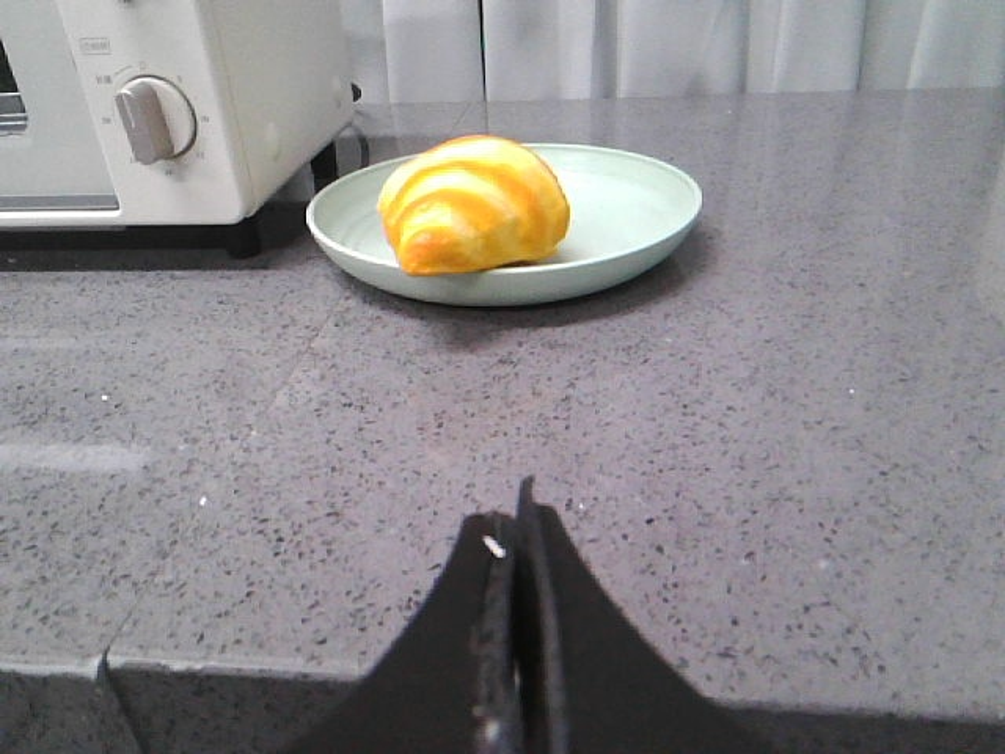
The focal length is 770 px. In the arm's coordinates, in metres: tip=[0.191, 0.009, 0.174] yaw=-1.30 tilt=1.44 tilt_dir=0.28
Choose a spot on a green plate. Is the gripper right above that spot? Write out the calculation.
Green plate: at (628, 220)
Spot straight below the gripper: below the picture
Gap right in the picture ≈ 0.061 m
Gap up in the picture ≈ 0.307 m
Picture right, in the arm's axes = (cos(yaw), sin(yaw)) = (cos(-1.30), sin(-1.30)) = (0.267, -0.964)
Picture up, in the arm's axes = (-sin(yaw), cos(yaw)) = (0.964, 0.267)
Move = gap right · picture right + gap up · picture up = 0.061 · (0.267, -0.964) + 0.307 · (0.964, 0.267) = (0.312, 0.023) m
Goal = tip + move = (0.191, 0.009) + (0.312, 0.023) = (0.503, 0.032) m
Length of the move = √(0.312² + 0.023²) = 0.313 m
Lined up (within 0.02 m)? 0.313 ≥ 0.02, so no
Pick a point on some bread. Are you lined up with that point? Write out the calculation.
Bread: at (473, 206)
Spot straight below the gripper: below the picture
Gap right in the picture ≈ -0.013 m
Gap up in the picture ≈ 0.202 m
Picture right, in the arm's axes = (cos(yaw), sin(yaw)) = (cos(-1.30), sin(-1.30)) = (0.267, -0.964)
Picture up, in the arm's axes = (-sin(yaw), cos(yaw)) = (0.964, 0.267)
Move = gap right · picture right + gap up · picture up = -0.013 · (0.267, -0.964) + 0.202 · (0.964, 0.267) = (0.191, 0.066) m
Goal = tip + move = (0.191, 0.009) + (0.191, 0.066) = (0.382, 0.075) m
Length of the move = √(0.191² + 0.066²) = 0.202 m
Lined up (within 0.02 m)? 0.202 ≥ 0.02, so no
